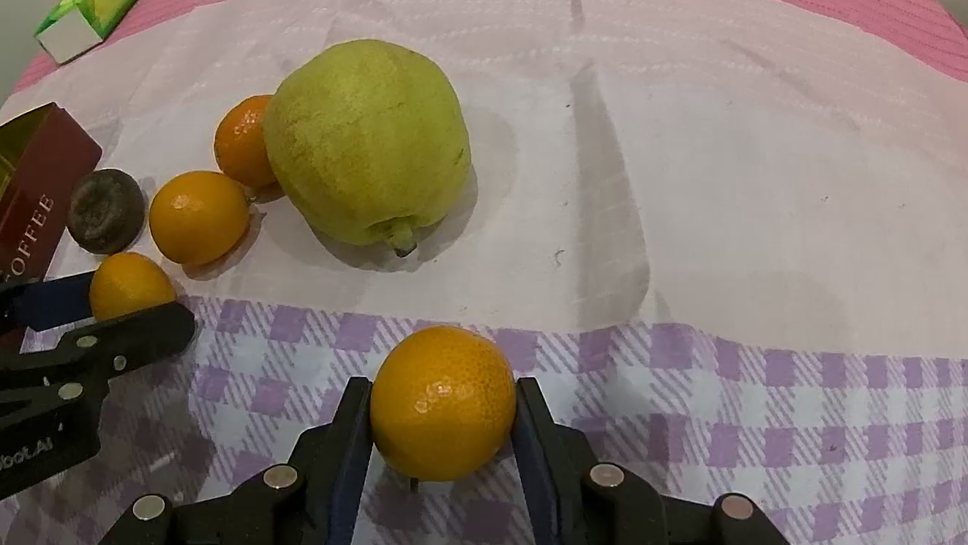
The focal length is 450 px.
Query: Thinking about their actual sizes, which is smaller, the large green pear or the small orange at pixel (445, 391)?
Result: The small orange
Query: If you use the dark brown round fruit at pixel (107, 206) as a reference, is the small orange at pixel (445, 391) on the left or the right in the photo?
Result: Right
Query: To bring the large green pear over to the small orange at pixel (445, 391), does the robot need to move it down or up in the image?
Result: Down
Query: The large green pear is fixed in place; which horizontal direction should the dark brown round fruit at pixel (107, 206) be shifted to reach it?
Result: Right
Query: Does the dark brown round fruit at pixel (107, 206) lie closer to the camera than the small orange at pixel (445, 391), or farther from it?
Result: Farther
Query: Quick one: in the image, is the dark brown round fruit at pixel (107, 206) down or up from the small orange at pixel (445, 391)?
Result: Up
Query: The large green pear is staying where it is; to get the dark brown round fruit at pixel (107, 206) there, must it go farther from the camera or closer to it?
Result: Closer
